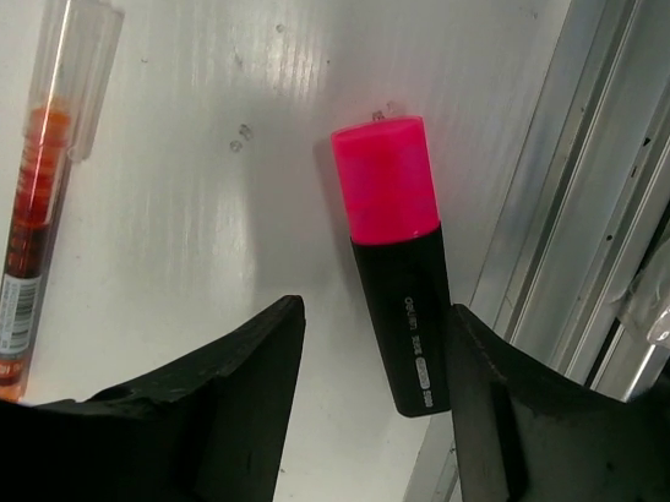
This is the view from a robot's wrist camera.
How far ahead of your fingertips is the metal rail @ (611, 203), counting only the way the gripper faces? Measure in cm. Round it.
Approx. 4 centimeters.
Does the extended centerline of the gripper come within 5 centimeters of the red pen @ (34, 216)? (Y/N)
N.
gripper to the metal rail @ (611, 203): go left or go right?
Right.
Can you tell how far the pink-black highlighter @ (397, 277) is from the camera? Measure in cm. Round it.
Approx. 15 centimeters.
